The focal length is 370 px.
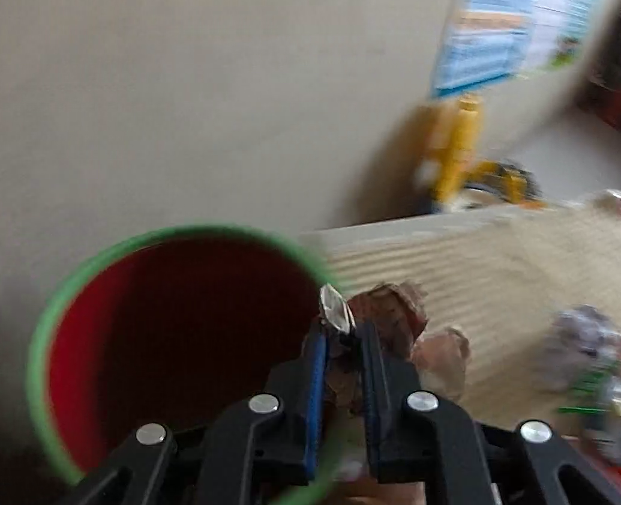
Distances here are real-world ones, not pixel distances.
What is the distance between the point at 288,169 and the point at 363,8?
249 mm

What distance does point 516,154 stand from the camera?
128.6cm

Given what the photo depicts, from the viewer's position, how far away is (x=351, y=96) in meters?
0.500

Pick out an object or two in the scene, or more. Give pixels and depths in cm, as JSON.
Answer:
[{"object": "yellow toy", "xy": [462, 151], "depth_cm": 67.4}]

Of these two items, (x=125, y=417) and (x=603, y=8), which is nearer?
(x=125, y=417)

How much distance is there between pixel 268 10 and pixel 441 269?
31.4cm

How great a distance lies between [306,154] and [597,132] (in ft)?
6.806

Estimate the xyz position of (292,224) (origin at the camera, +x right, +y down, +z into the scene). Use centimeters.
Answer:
(-3.1, -4.8, 62.4)

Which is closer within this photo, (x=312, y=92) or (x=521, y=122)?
(x=312, y=92)

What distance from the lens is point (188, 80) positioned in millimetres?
327

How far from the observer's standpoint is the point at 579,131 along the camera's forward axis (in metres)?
1.552

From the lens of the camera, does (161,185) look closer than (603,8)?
Yes

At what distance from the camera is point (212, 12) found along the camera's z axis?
287mm

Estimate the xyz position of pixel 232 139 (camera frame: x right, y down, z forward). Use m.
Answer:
(-0.094, -0.133, 0.417)

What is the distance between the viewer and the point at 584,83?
158.5 centimetres

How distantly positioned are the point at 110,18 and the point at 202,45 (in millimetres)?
102

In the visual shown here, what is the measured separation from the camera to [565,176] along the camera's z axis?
4.082ft

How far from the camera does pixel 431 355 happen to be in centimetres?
14.7
